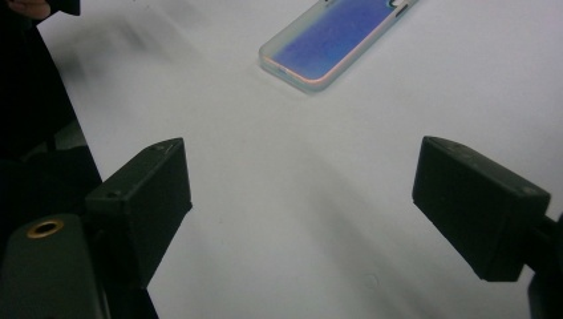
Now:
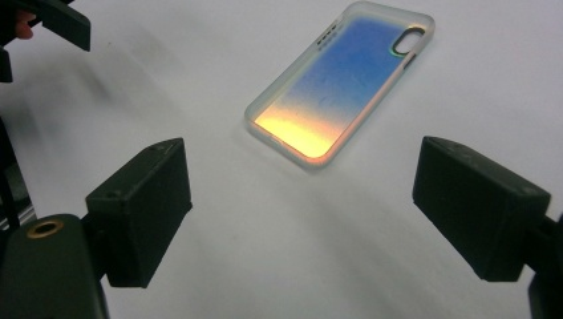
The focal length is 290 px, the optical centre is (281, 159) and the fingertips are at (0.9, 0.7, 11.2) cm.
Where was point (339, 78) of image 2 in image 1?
[341, 26]
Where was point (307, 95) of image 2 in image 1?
[312, 39]
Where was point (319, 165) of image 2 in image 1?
[318, 88]
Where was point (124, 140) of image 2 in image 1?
[156, 78]
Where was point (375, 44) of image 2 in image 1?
[374, 0]
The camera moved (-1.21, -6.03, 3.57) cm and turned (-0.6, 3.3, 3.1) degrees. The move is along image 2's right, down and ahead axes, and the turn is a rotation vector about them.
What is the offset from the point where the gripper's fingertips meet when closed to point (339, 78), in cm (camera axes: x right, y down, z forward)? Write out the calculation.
Same point in image 1: (341, 26)
Lens distortion: small
Corrected for the turn = (341, 26) rotated by (0.6, -3.3, -3.1) degrees = (317, 21)
Parallax in y = 21 - 78 = -57 px
Pixels from centre = 21 - 159 = -138 px
Depth = (focal length * move down - pixels from centre * move ahead) / parallax = (290 * (-6.03) - (-138) * 3.57) / (-57) = (-1748.7 - (-492.66)) / (-57) = -1256.04 / (-57) = 22.0 cm
Right of the camera = (x - centre x) * depth / focal length = (339 - 281) * 22.0 / 290 = 4.4 cm
Down from the camera = (y - centre y) * depth / focal length = (78 - 159) * 22.0 / 290 = -6.1 cm
Offset = (right, down, depth) - fingertips = (4.4, -6.1, 22.0) - (0.9, 0.7, 11.2) = (3.5, -6.8, 10.8) cm
If I closed now, would that point be between the fingertips? no
